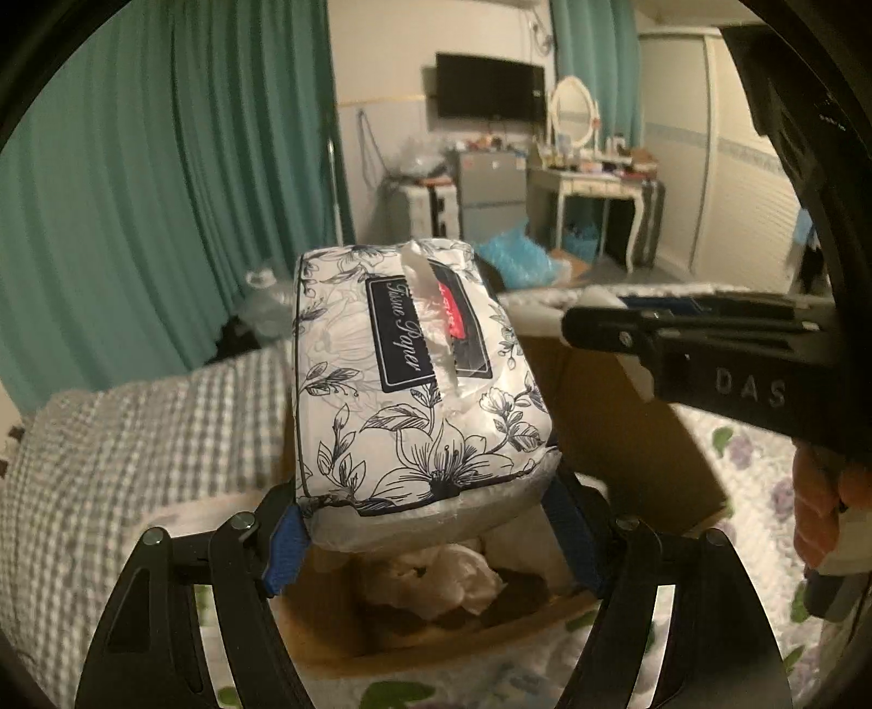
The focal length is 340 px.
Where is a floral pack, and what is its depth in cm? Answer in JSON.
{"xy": [422, 422], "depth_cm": 9.5}
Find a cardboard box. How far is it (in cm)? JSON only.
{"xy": [622, 439], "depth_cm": 20.3}
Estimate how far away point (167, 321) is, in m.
1.099
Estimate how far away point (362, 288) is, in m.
0.122
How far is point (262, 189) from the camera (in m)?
1.548
